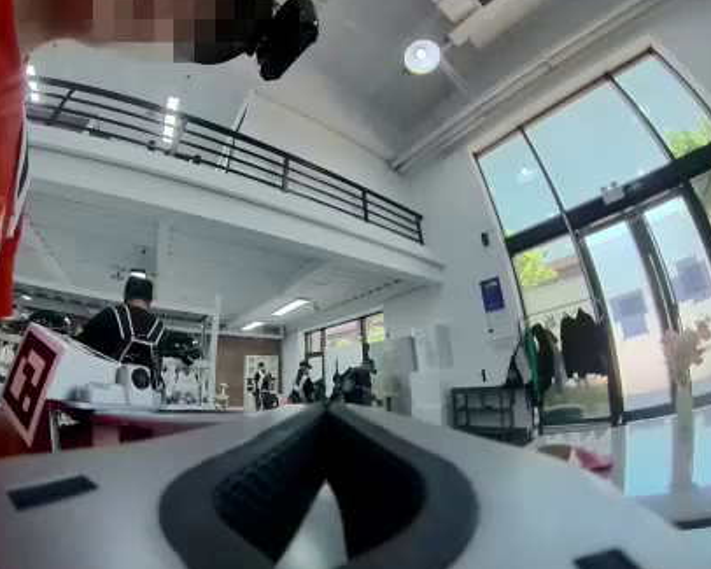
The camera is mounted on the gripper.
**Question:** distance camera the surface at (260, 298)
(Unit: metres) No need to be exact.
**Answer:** 5.0 m.

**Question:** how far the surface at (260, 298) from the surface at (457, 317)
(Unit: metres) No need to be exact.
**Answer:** 3.6 m.

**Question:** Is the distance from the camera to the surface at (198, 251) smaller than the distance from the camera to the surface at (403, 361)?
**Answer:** Yes.

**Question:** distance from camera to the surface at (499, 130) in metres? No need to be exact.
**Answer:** 3.7 m.

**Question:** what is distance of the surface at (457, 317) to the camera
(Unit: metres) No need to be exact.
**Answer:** 3.9 m.

